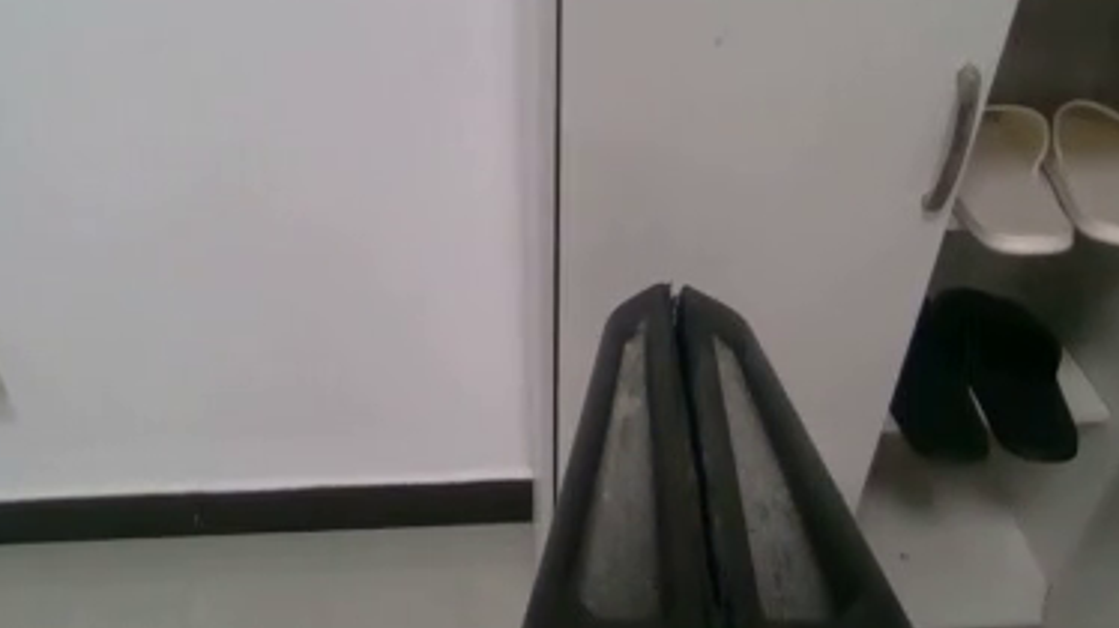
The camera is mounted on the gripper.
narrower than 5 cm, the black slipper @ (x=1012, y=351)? No
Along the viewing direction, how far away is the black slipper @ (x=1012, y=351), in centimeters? The camera sees the black slipper @ (x=1012, y=351) at a depth of 99.5 cm.
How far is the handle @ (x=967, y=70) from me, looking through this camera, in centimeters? The distance between the lens and the handle @ (x=967, y=70) is 61.5 cm.
